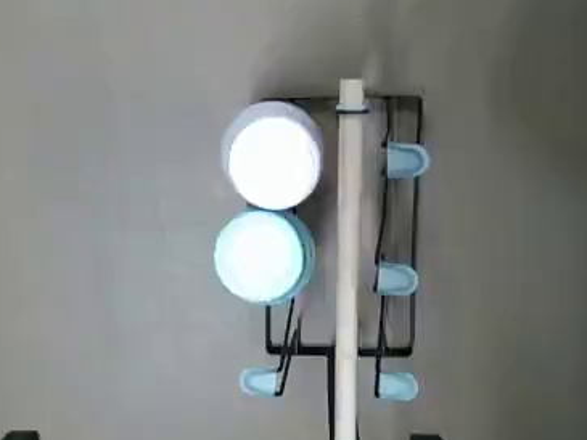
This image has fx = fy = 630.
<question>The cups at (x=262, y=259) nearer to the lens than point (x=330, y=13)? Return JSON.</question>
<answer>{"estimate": true}</answer>
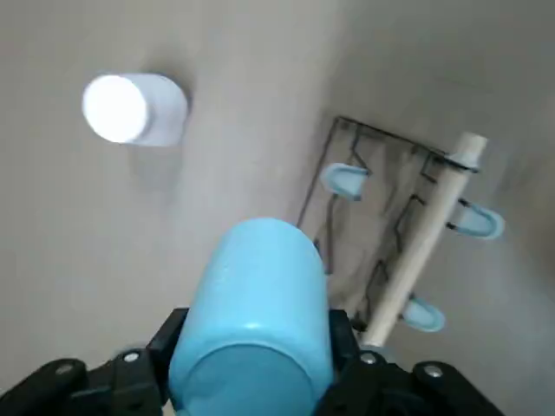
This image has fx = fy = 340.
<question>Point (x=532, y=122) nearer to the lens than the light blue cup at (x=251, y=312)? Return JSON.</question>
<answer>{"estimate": false}</answer>
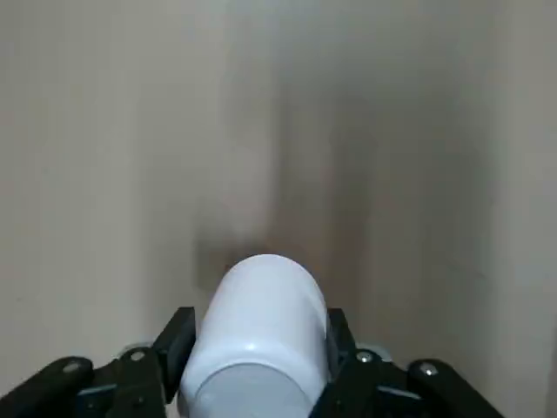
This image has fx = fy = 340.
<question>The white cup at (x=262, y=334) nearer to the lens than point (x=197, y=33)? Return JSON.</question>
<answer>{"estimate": true}</answer>
